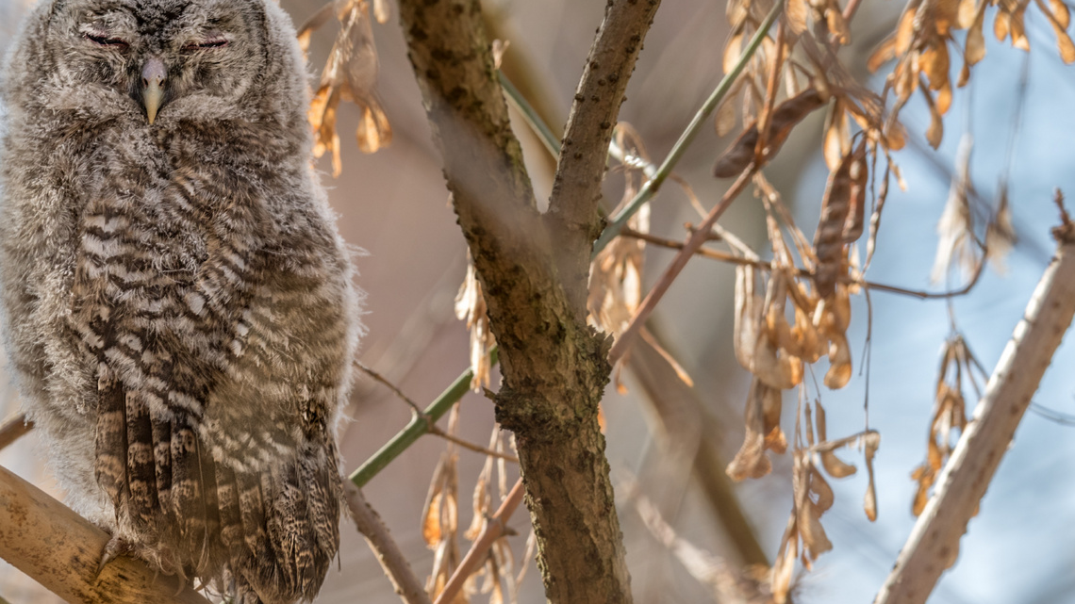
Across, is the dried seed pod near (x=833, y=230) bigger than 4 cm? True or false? False.
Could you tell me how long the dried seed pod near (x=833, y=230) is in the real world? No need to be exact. Around 5 cm.
